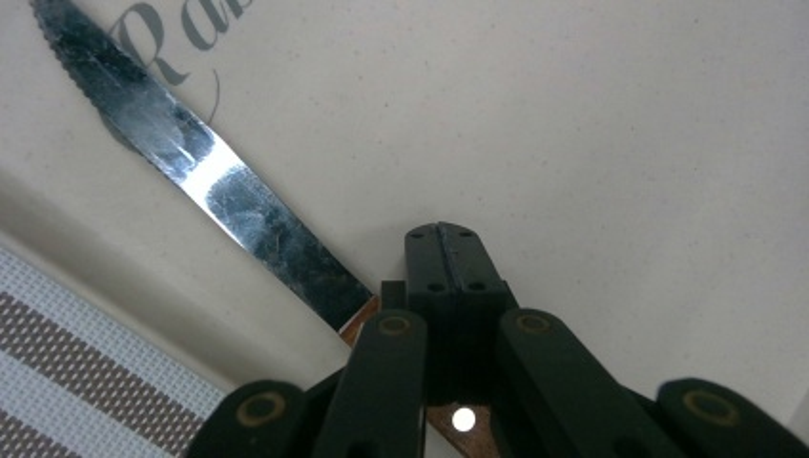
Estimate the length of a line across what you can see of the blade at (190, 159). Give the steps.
Real span ~ 1.6 cm
Opposite edges: (172, 180), (214, 133)
Span in the image = sqrt((214 - 172)**2 + (180 - 133)**2) = 63 px
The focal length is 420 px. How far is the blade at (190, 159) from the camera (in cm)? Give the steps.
Distance = focal length * real span / span in the image = 420 * 1.6 / 63 = 10.7 cm
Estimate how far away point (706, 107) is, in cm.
12.8
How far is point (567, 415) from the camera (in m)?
0.05
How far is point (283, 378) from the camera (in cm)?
10.7
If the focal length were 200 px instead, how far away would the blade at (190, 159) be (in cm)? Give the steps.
Distance = focal length * real span / span in the image = 200 * 1.6 / 63 = 5.1 cm
